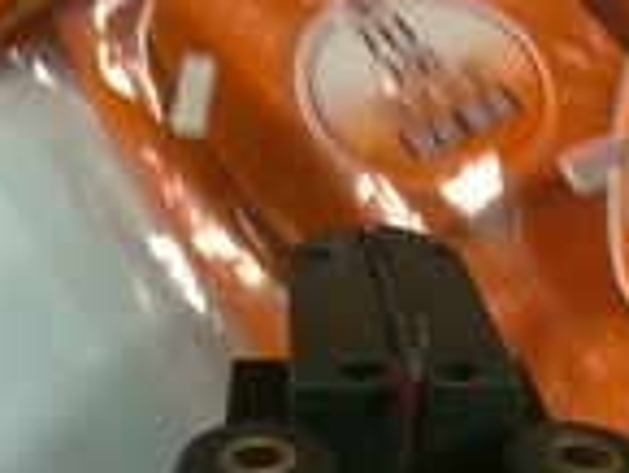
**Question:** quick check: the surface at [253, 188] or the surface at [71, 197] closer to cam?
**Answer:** The surface at [253, 188] is nearer the lens.

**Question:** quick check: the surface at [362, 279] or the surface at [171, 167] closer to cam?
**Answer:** The surface at [362, 279] is nearer the lens.

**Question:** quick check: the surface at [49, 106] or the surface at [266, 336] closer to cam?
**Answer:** The surface at [266, 336] is nearer the lens.

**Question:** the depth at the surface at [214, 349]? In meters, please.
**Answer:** Around 0.112 metres.

